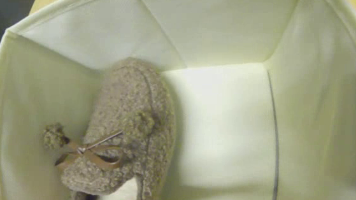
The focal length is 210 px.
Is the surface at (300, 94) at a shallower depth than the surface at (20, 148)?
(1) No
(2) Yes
1
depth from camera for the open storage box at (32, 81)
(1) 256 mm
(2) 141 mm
2
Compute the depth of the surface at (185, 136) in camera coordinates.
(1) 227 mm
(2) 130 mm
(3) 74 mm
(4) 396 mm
1
